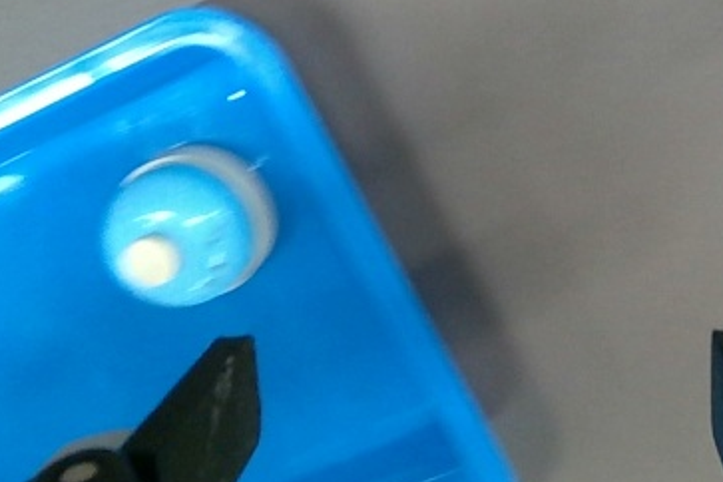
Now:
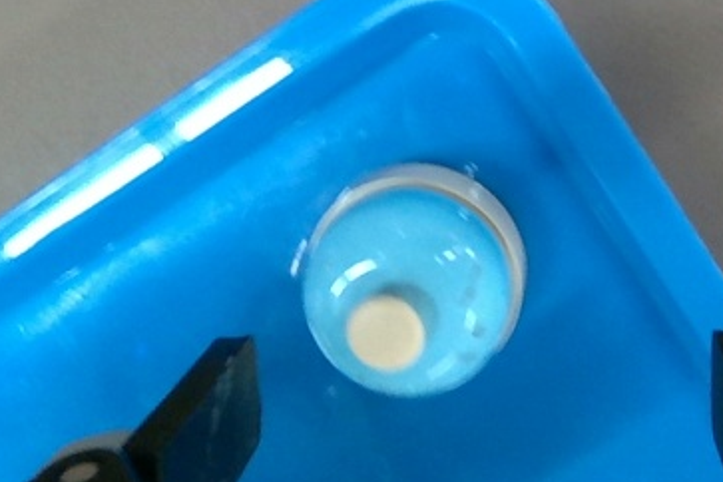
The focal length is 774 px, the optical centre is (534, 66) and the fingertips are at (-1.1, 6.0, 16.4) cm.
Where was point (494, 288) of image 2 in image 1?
[237, 242]
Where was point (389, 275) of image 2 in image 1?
[156, 227]
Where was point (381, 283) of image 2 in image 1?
[149, 231]
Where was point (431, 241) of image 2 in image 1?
[192, 207]
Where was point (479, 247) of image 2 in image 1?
[228, 216]
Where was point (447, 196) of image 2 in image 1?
[215, 176]
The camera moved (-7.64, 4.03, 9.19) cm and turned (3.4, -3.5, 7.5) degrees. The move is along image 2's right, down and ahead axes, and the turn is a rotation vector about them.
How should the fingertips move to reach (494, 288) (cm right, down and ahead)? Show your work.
Same point in image 1: (237, 242)
Lens distortion: small
With the camera's turn undone = (237, 242) rotated by (-3.4, 3.5, -7.5) degrees = (314, 321)
Parallax in x = 314 - 494 = -180 px
Pixels from centre = 314 - 534 = -220 px
Depth = (focal length * move right - pixels from centre * move ahead) / parallax = (774 * (-7.64) - (-220) * 9.19) / (-180) = (-5913.36 - (-2021.8)) / (-180) = -3891.56 / (-180) = 21.6 cm
Right of the camera = (x - centre x) * depth / focal length = (494 - 534) * 21.6 / 774 = -1.1 cm
Down from the camera = (y - centre y) * depth / focal length = (288 - 66) * 21.6 / 774 = 6.2 cm
Offset = (right, down, depth) - fingertips = (-1.1, 6.2, 21.6) - (-1.1, 6.0, 16.4) = (0.0, 0.2, 5.2) cm
Between the fingers? no
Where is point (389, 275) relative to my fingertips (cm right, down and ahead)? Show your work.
Same point in image 1: (156, 227)
Lens distortion: small
With the camera's turn undone = (156, 227) rotated by (-3.4, 3.5, -7.5) degrees = (234, 315)
Parallax in x = 234 - 389 = -155 px
Pixels from centre = 234 - 534 = -300 px
Depth = (focal length * move right - pixels from centre * move ahead) / parallax = (774 * (-7.64) - (-300) * 9.19) / (-155) = (-5913.36 - (-2757)) / (-155) = -3156.36 / (-155) = 20.4 cm
Right of the camera = (x - centre x) * depth / focal length = (389 - 534) * 20.4 / 774 = -3.8 cm
Down from the camera = (y - centre y) * depth / focal length = (275 - 66) * 20.4 / 774 = 5.5 cm
Offset = (right, down, depth) - fingertips = (-3.8, 5.5, 20.4) - (-1.1, 6.0, 16.4) = (-2.7, -0.5, 4.0) cm
Between the fingers? no
